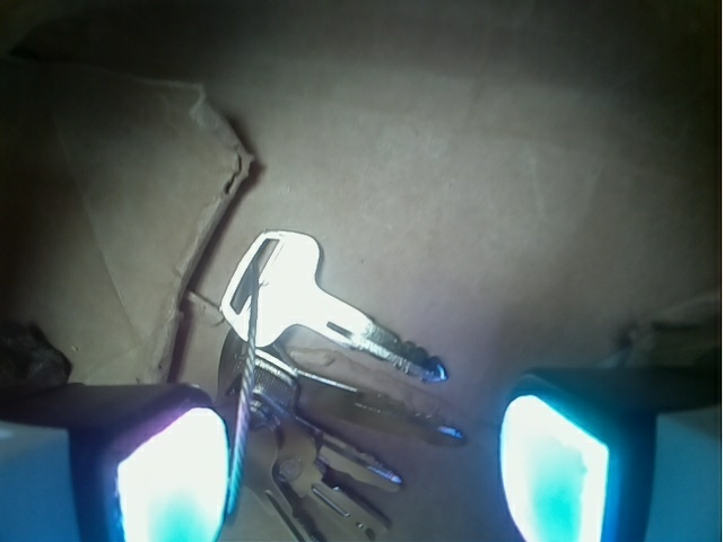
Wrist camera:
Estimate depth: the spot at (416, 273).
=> 0.085 m.
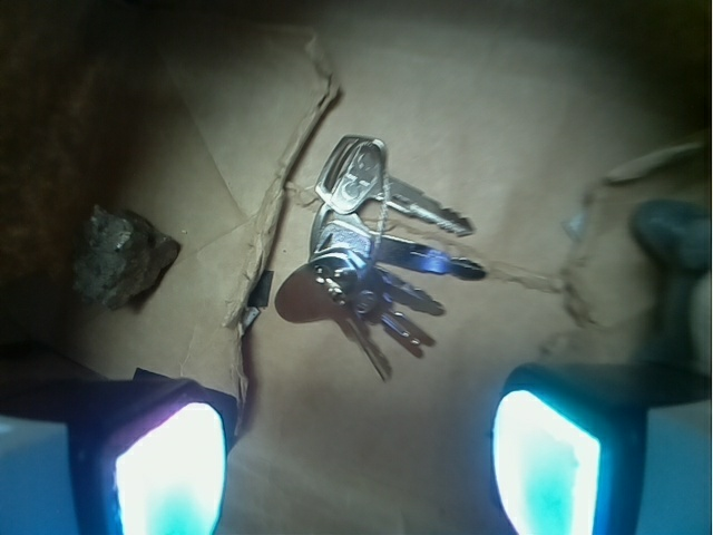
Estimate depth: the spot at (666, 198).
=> 0.105 m.
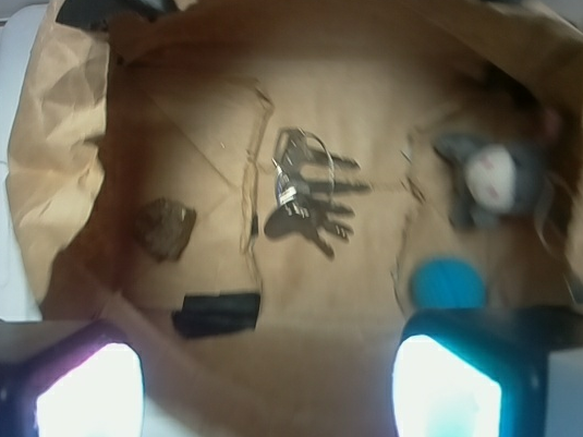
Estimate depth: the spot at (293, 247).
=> 0.231 m.
